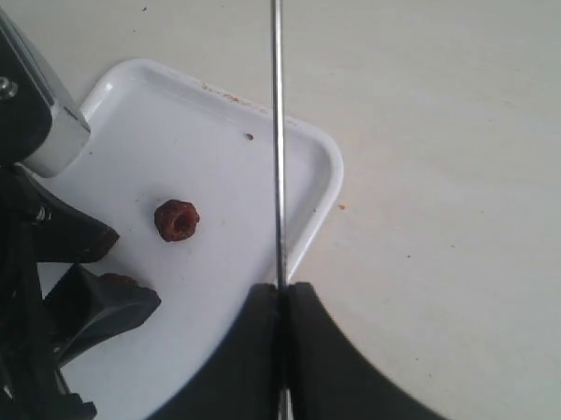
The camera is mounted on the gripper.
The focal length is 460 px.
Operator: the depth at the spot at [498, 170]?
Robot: Close to 9.1 inches.
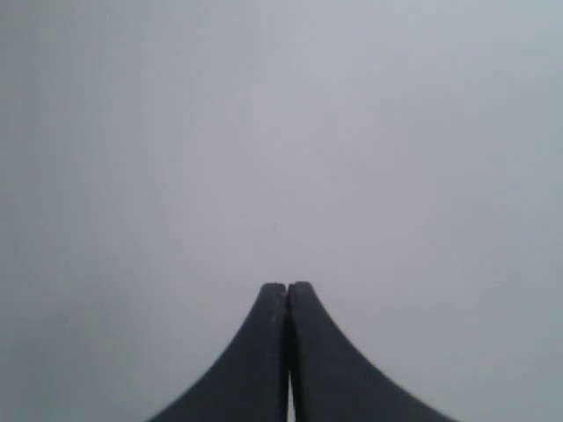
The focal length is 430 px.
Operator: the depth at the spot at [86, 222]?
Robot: Close to 30.6 inches.
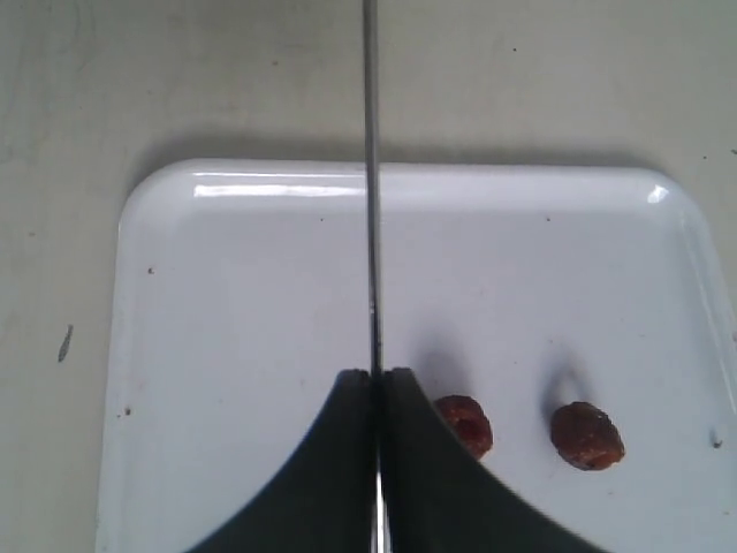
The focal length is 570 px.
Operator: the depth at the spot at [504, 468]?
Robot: Close to 8.8 inches.
